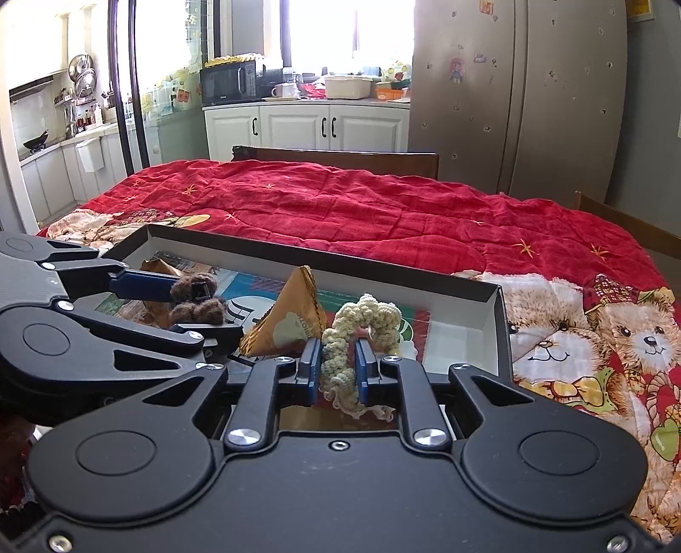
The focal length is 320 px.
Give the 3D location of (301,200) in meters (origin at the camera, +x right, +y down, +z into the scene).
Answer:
(-0.047, -0.085, 0.390)

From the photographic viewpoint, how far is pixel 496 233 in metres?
0.33

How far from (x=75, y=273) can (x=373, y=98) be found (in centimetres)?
177.3

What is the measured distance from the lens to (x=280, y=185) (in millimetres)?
440

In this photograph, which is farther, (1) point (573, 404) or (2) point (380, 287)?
(2) point (380, 287)

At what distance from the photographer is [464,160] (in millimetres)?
1146

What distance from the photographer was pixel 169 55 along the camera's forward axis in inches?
59.52

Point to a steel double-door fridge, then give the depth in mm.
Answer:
(516, 93), 925 mm

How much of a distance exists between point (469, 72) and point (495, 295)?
1135 millimetres

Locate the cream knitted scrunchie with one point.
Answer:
(357,335)

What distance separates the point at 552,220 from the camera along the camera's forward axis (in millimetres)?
367

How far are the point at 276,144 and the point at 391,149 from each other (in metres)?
0.69

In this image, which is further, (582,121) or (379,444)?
(582,121)

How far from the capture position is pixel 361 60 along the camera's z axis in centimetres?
169.4

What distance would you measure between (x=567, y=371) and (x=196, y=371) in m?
0.23

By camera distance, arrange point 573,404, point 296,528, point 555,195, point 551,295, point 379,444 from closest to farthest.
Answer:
point 296,528 < point 379,444 < point 573,404 < point 551,295 < point 555,195

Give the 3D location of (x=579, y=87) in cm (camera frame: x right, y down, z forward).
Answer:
(92.0, -69.1, 79.8)

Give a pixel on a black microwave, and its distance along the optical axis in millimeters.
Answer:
[227, 83], 1663 millimeters

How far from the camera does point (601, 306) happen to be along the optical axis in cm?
21.7

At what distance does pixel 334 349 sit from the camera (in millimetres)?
140
